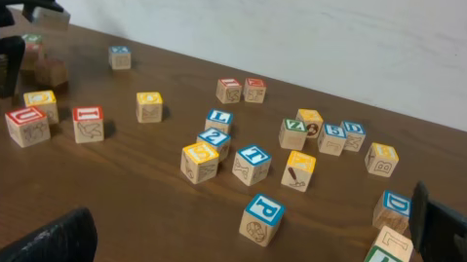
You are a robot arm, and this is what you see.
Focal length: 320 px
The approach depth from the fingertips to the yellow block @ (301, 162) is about 23.6 centimeters.
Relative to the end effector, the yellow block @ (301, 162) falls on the right.
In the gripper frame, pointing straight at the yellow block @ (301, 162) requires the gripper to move down.
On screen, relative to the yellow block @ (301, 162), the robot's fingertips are lower.
